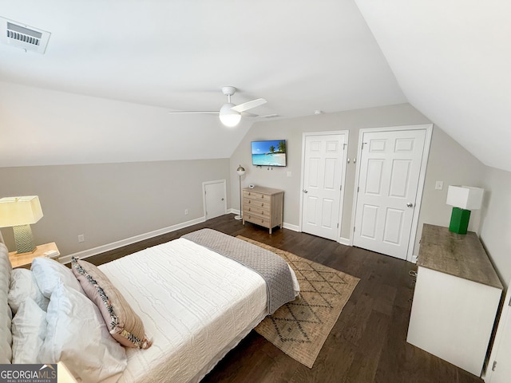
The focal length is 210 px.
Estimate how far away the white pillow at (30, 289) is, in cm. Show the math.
Edge pixels: (15, 269), (15, 314)
Real span ≈ 28.2 cm
Span in pixels = 314 - 269 = 45 px
Distance = focal length * real span / span in pixels = 210 * 28.2 / 45 = 131.6 cm
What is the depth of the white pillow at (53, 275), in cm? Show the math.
Edge pixels: (33, 260), (85, 295)
Real span ≈ 43.1 cm
Span in pixels = sqrt((85 - 33)^2 + (295 - 260)^2) = 63 px
Distance = focal length * real span / span in pixels = 210 * 43.1 / 63 = 143.7 cm
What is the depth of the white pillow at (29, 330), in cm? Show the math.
Edge pixels: (29, 297), (29, 363)
Real span ≈ 33.0 cm
Span in pixels = 363 - 297 = 66 px
Distance = focal length * real span / span in pixels = 210 * 33.0 / 66 = 105.0 cm
